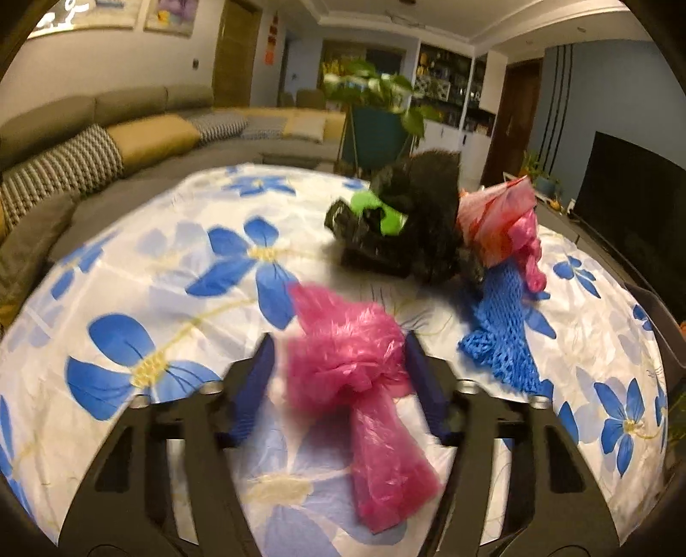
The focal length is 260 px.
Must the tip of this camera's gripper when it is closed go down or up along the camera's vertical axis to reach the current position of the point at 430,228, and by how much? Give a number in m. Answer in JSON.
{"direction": "up", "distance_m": 0.067}

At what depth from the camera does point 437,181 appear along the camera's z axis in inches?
5.99

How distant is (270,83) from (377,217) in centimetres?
428.7

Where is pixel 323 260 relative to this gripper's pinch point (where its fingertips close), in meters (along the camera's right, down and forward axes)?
(-0.013, -0.045, 0.073)

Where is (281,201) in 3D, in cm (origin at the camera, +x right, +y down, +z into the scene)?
(-6.5, -8.0, 27.4)

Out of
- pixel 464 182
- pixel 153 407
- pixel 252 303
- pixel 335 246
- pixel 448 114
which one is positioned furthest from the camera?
pixel 448 114

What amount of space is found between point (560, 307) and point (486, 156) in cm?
459.7

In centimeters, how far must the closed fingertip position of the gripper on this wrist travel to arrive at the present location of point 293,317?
4.0

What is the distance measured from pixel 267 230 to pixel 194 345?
12.2 centimetres

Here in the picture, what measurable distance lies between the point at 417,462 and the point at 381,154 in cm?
59.5

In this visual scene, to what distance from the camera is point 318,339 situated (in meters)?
0.104

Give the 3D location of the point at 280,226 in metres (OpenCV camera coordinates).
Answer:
(-0.054, -0.042, 0.225)

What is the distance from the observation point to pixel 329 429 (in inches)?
4.30

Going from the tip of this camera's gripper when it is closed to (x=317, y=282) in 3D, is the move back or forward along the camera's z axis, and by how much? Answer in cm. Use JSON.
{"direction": "forward", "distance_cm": 5.5}

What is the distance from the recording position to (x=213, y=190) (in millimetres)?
280

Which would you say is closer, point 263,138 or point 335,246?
point 335,246

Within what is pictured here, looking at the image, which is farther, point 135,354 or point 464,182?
point 464,182

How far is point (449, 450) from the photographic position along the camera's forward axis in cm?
10.3

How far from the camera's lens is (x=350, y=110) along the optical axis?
1.748 ft

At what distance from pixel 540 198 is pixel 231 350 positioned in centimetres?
272.7

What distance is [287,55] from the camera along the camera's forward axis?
3496 millimetres

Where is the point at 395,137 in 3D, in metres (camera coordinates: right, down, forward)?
(0.123, -0.309, 0.527)

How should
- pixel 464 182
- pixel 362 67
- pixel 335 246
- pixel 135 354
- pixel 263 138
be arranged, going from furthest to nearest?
pixel 464 182 > pixel 263 138 > pixel 362 67 > pixel 335 246 > pixel 135 354

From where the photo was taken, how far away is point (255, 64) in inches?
99.90

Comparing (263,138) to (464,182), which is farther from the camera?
(464,182)

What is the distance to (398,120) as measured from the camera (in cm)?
49.1

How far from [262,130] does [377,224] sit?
6.563 feet
